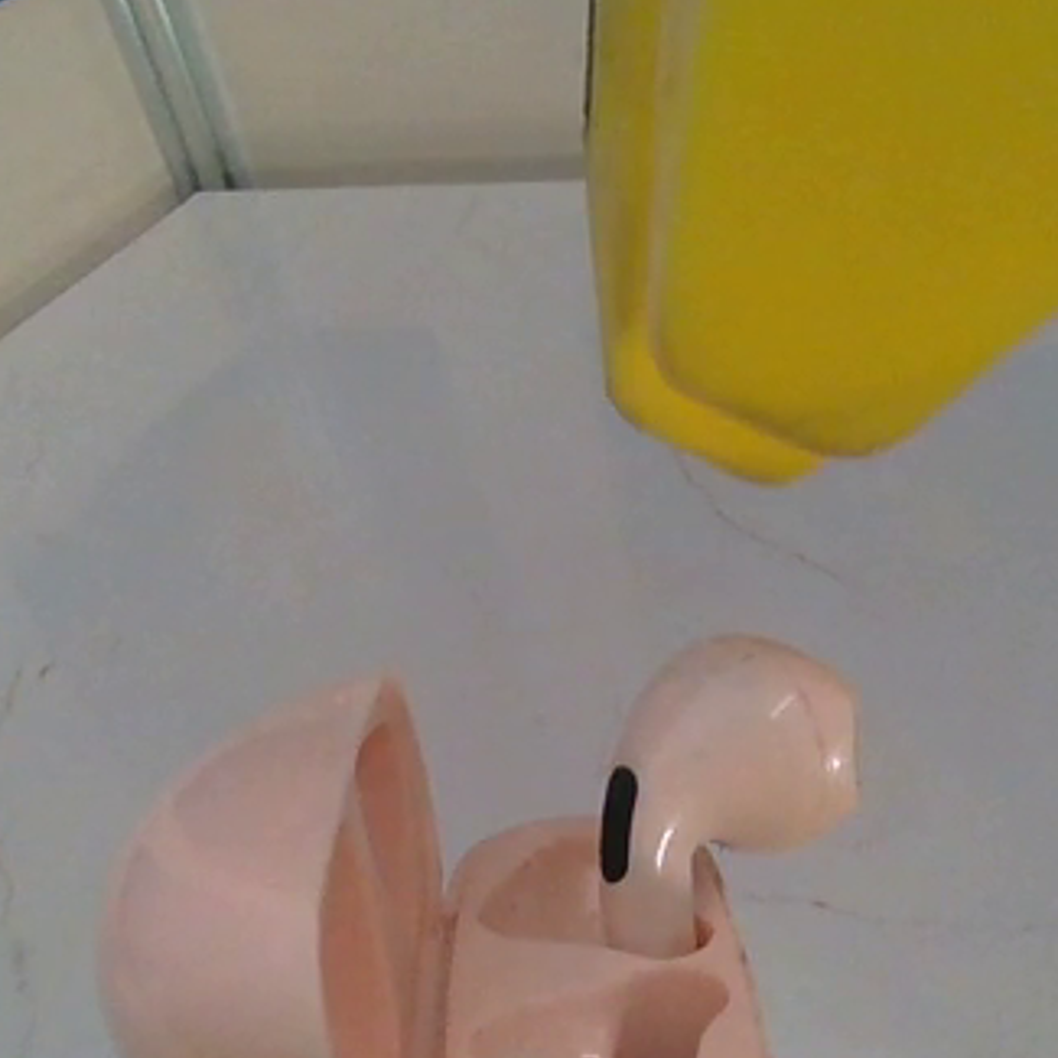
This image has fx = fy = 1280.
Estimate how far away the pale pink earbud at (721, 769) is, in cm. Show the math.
True span ≈ 2.0 cm
Edges: (604, 871), (831, 675)
Apparent span = √((831 − 604)² + (871 − 675)²) = 300 px
Depth = focal length × true span / apparent span = 1280 × 2.0 / 300 = 8.5 cm
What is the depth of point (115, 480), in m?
0.53
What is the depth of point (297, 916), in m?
0.06
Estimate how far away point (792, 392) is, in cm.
6.8
